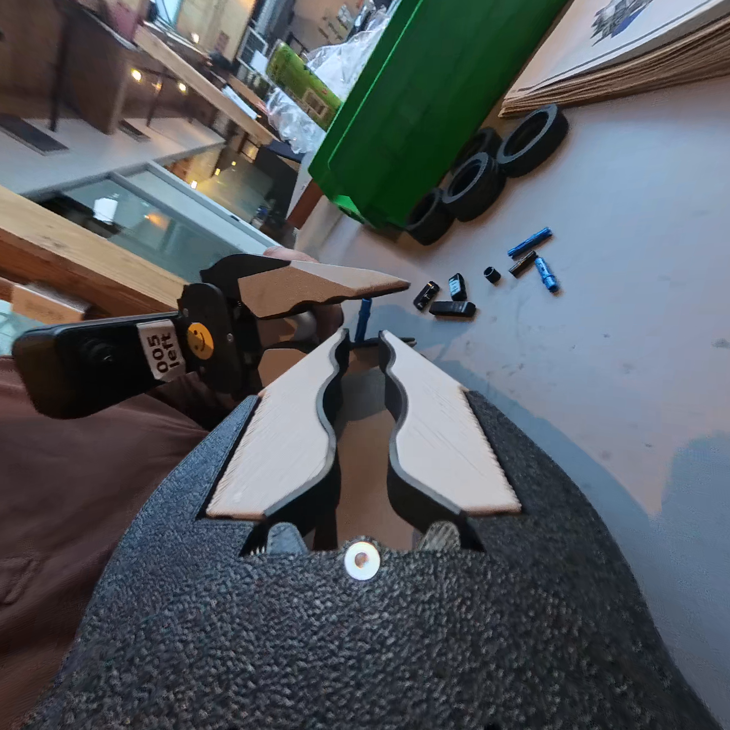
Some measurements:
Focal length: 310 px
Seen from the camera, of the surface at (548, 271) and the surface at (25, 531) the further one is the surface at (25, 531).
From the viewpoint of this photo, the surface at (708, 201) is 11.9 cm away.
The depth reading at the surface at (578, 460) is 11.7 cm.
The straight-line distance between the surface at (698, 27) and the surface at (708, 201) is 7.9 cm.
